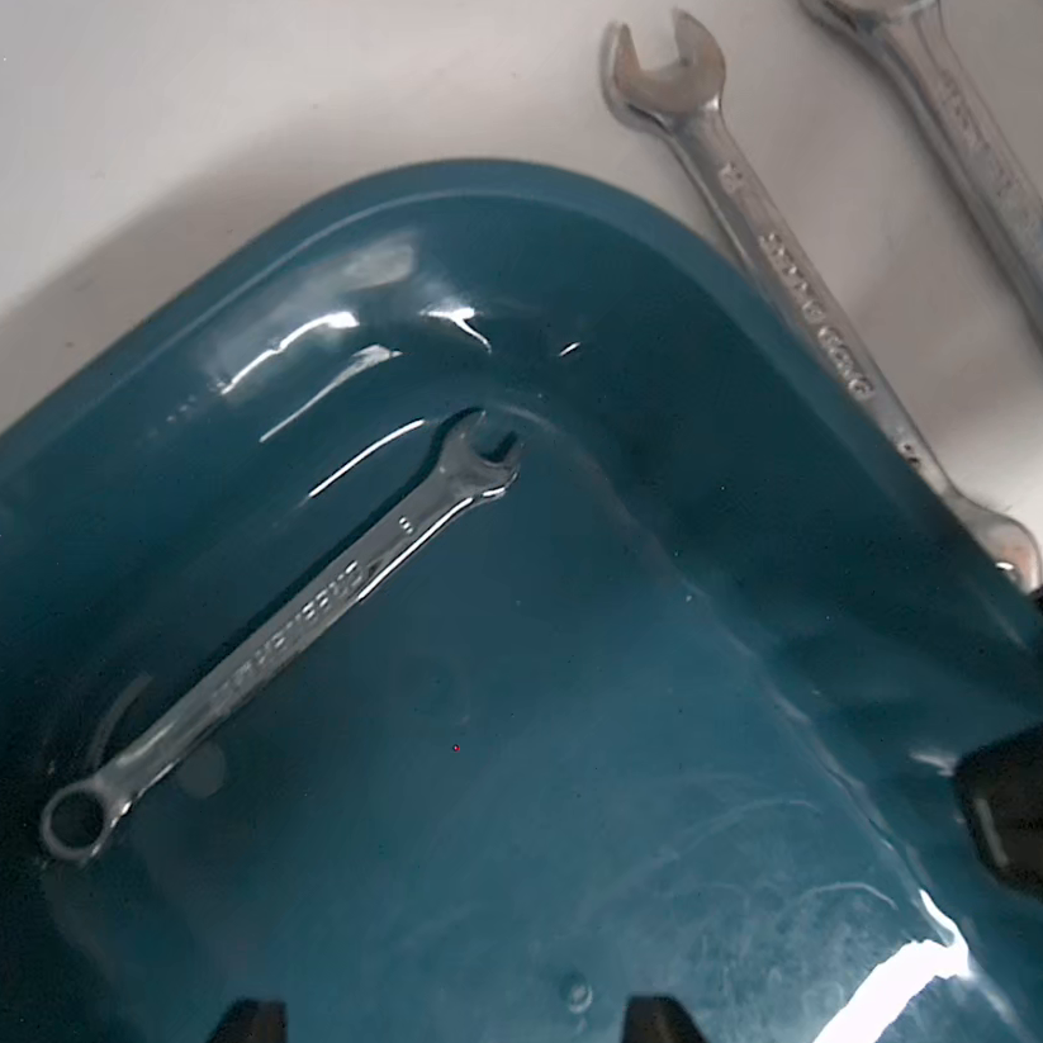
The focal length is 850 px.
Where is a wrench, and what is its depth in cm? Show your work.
Position in the image: (280, 634)
Opposite edges: (50, 857), (506, 430)
Apparent size = √((506 - 50)² + (857 - 430)²) = 625 px
True size ≈ 12.0 cm
Depth = focal length × true size / apparent size = 850 × 12.0 / 625 = 16.3 cm
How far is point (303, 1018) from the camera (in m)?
0.164
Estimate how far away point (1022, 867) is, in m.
0.117
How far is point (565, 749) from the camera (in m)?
0.172
